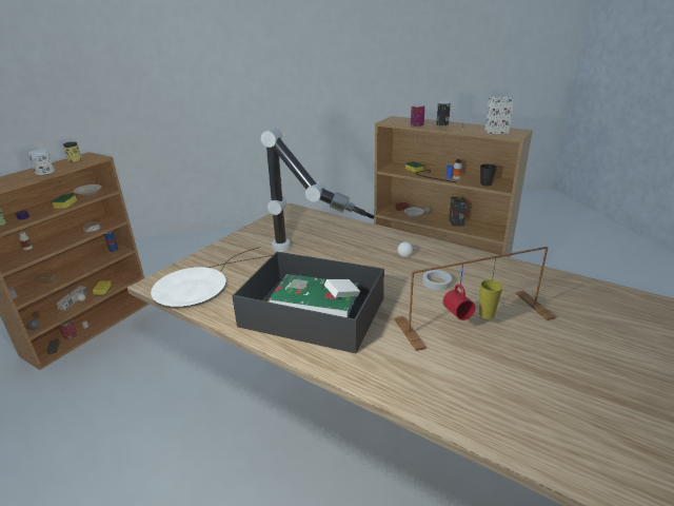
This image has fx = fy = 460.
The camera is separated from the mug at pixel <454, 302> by 1.39 m.
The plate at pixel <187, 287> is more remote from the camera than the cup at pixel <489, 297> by 0.31 m.
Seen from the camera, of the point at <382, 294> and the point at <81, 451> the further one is the point at <81, 451>.
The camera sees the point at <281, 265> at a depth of 1.67 m.
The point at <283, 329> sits 1.40 m from the camera.
